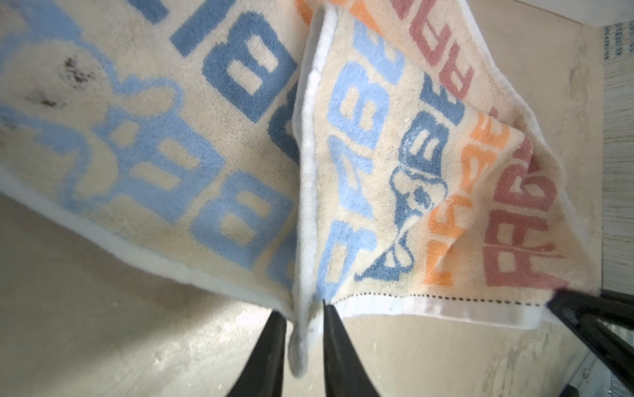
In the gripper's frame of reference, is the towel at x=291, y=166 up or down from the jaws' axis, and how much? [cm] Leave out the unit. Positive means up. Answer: 4.5
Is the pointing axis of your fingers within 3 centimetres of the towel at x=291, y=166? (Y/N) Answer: N
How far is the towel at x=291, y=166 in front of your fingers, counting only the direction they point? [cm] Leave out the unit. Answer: 5.5
